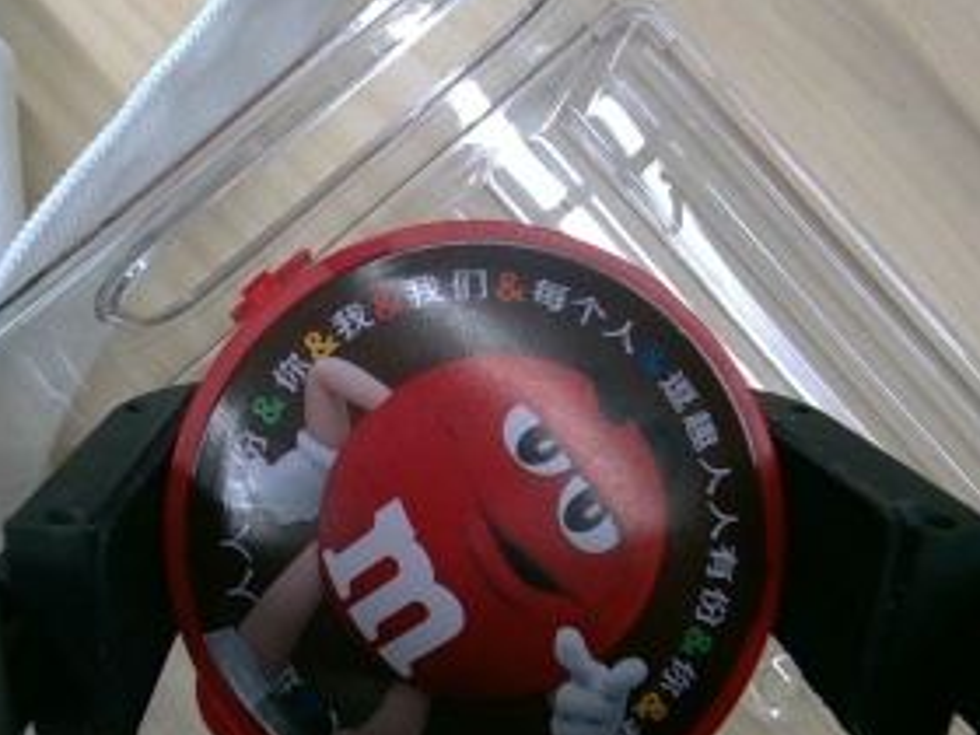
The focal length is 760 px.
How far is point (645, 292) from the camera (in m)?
0.068
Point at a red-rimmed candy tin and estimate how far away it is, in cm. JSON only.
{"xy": [481, 519], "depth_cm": 6.6}
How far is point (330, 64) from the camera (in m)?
0.161
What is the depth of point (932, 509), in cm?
6.4
